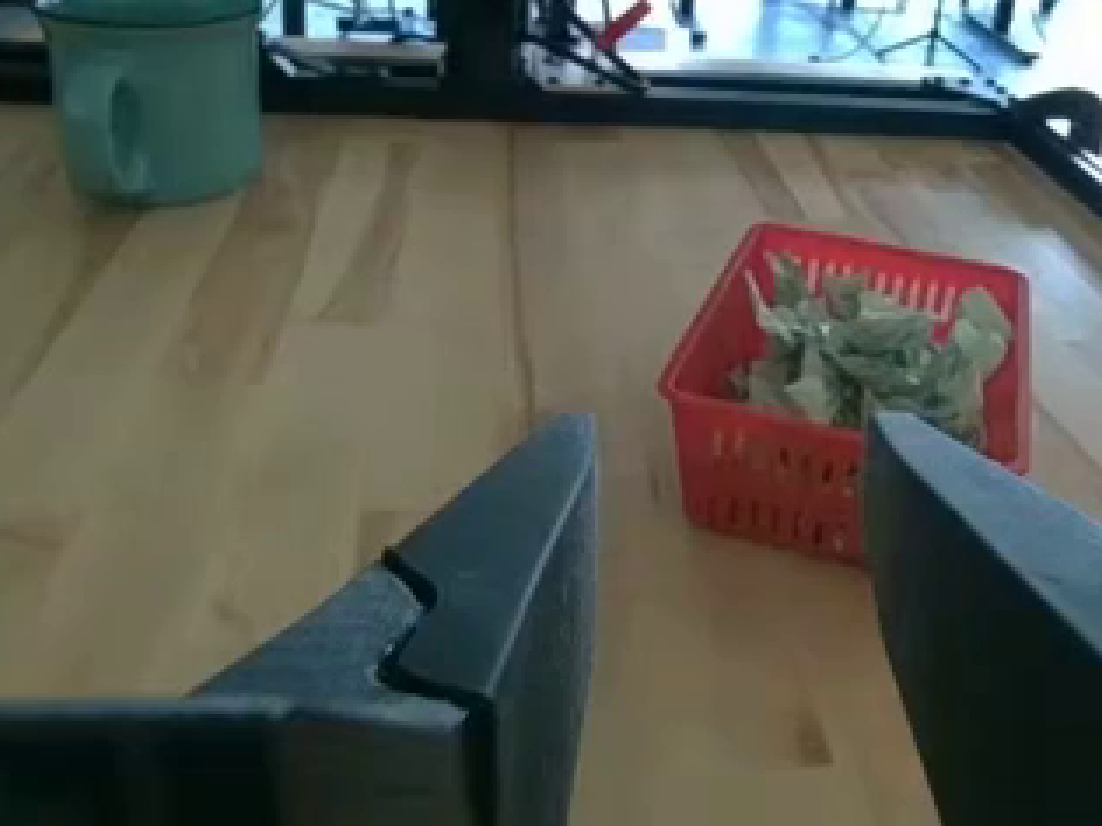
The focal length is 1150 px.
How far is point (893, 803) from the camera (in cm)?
28.7
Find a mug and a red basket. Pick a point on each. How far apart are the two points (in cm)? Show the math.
Mug: pixel (152, 40), depth: about 54.1 cm
Red basket: pixel (767, 463), depth: about 35.5 cm
Offset across the image: about 32.3 cm
Depth offset = 54.1 - 35.5 = 18.6 cm
Total distance = sqrt(offset across the image^2 + depth offset^2) = sqrt(32.3^2 + 18.6^2) = 37.3 cm
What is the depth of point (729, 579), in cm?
35.8
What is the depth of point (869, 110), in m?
0.784
